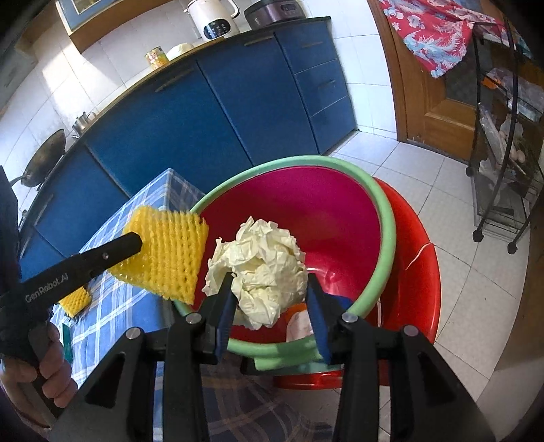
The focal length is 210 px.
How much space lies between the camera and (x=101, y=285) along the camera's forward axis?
24.5cm

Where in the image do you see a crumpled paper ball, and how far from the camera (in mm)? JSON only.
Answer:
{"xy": [261, 265], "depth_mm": 104}

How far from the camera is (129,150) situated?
21.35 inches

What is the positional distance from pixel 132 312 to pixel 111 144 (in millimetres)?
597

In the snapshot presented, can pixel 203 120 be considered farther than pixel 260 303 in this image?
Yes

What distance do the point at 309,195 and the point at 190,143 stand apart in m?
0.56

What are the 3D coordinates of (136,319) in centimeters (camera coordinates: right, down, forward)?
(-14.2, 10.0, 17.2)

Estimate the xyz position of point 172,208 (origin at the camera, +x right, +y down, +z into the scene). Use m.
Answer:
(-0.164, -0.028, 0.322)

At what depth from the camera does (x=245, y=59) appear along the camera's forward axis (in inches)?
24.28

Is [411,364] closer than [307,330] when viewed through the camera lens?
Yes

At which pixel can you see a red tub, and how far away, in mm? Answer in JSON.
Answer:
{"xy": [414, 272], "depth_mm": 176}

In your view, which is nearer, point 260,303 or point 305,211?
point 260,303

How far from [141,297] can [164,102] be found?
639mm

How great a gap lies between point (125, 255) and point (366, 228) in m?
0.25

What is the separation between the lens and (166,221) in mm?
184

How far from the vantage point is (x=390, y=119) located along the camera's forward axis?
3.101 ft

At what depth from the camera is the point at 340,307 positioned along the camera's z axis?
0.09 metres

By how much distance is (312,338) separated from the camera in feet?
0.45

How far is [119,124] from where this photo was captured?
0.48 m
